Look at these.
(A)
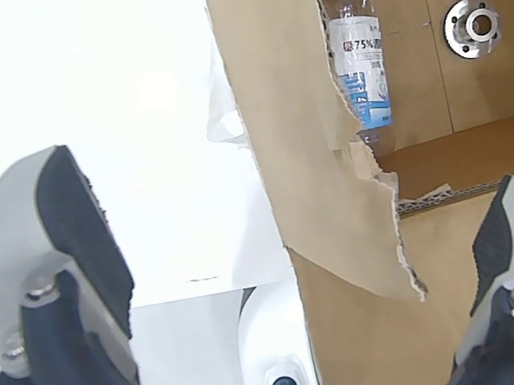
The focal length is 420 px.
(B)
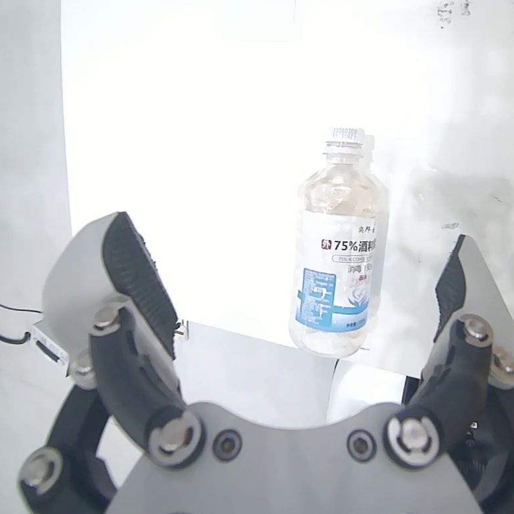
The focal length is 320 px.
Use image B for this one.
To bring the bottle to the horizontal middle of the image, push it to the left.
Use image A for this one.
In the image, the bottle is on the right.
